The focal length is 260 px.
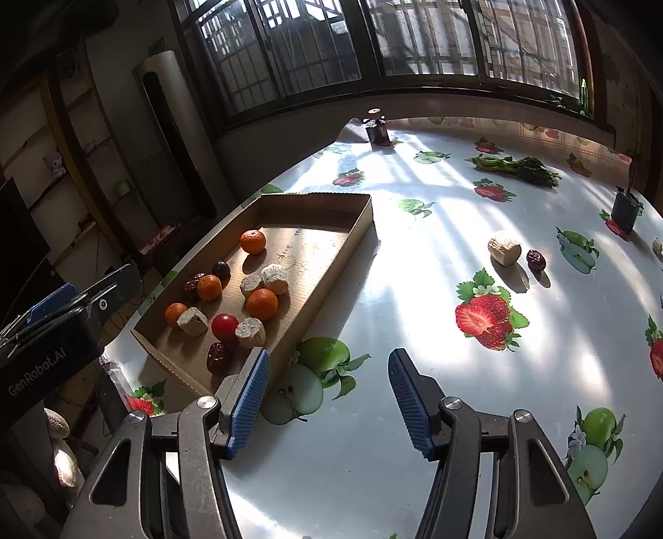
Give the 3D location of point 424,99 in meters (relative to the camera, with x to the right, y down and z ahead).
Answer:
(0.479, -0.924, 0.940)

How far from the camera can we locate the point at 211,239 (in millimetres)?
348

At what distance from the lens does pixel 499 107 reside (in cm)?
76.0

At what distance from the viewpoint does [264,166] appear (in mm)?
1740

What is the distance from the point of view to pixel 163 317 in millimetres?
289

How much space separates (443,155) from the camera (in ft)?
1.533

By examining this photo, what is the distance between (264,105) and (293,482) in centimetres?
199.8

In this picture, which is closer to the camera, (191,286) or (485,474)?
(485,474)

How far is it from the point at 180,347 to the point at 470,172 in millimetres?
543

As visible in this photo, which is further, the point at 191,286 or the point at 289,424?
the point at 191,286

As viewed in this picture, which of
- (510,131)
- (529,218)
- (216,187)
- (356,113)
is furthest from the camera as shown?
(216,187)

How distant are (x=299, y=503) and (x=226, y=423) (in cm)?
12.4

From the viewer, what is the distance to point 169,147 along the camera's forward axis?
1412mm

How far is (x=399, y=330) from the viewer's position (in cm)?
21.4

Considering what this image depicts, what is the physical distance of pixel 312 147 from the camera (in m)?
1.455

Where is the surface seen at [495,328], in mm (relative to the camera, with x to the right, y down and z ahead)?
(147, 37, 186)

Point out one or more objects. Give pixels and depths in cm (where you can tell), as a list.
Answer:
- small dark pot (626, 210)
- white fruit-print cloth (414, 257): 27.1 cm
- shallow cardboard tray (356, 232): 28.9 cm
- date (535, 260): 20.2 cm
- dark jar (377, 127): 57.1 cm
- red tomato (225, 326): 23.0 cm

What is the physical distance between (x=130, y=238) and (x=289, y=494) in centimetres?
206.5
